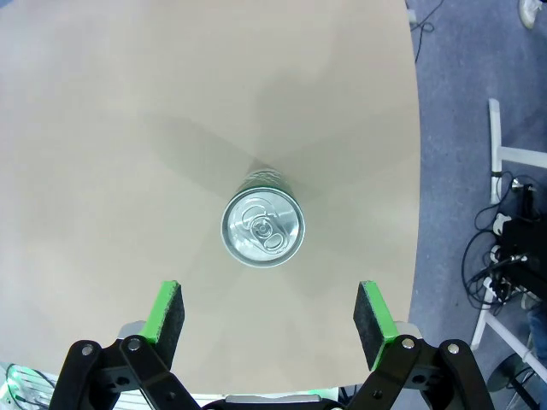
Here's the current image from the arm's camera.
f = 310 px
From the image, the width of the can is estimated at 5.1 cm.
